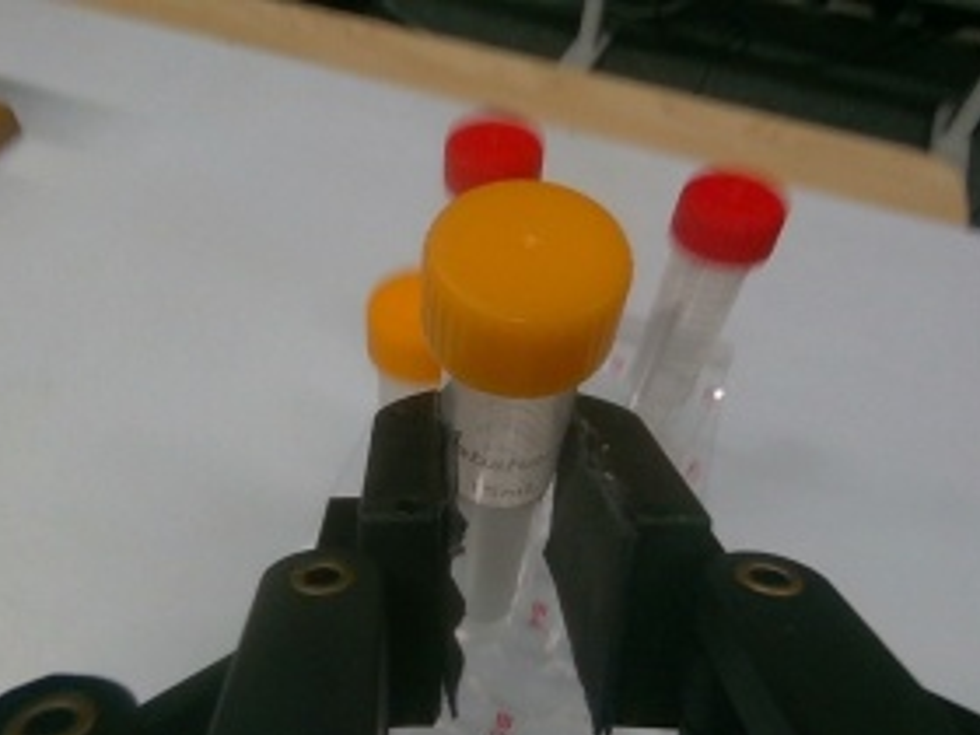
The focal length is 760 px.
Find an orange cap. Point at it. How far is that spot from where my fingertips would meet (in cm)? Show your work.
Where the fingertips would meet: pixel (485, 478), depth ≈ 11.2 cm
Orange cap: pixel (397, 348), depth ≈ 13.3 cm
Forward = object depth − fingertip depth = 13.3 − 11.2 = 2.1 cm
Right of the fingertips ≈ -1.4 cm
Down from the fingertips ≈ -2.1 cm
Distance = √(forward² + right² + down²) = √(2.1² + (-1.4)² + (-2.1)²) = 3.3 cm
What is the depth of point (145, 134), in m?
0.374
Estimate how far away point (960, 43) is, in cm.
170.7
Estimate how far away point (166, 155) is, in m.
0.364
